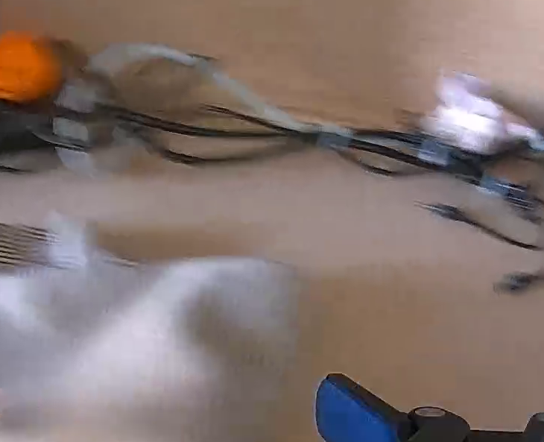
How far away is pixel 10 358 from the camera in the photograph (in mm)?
235

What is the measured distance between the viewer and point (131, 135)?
0.375 metres

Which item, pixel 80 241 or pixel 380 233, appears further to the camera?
pixel 380 233

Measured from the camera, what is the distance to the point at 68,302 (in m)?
0.256

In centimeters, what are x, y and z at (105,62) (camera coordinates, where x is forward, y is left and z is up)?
(33.9, 10.5, 10.4)

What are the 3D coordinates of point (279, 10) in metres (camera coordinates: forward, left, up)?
(0.361, -0.010, 0.142)

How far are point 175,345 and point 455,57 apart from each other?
279mm

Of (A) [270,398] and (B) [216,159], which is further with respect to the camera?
(B) [216,159]

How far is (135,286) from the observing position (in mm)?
257

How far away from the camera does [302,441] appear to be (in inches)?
9.32

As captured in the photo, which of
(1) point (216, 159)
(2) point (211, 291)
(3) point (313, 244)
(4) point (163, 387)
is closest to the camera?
(4) point (163, 387)

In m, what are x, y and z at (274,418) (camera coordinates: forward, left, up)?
(0.245, -0.003, -0.090)

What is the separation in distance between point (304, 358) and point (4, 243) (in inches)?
7.04

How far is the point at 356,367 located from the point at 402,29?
22.8cm

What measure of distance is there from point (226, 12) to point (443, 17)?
0.492ft

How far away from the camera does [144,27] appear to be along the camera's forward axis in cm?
37.3

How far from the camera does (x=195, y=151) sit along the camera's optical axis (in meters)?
0.381

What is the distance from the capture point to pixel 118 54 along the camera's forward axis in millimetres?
341

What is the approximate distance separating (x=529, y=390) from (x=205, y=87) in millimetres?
276

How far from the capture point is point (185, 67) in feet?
1.182

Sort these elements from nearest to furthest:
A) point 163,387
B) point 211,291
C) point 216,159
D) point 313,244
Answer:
1. point 163,387
2. point 211,291
3. point 313,244
4. point 216,159

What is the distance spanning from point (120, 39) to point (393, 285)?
0.254m

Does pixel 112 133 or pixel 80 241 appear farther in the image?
pixel 112 133
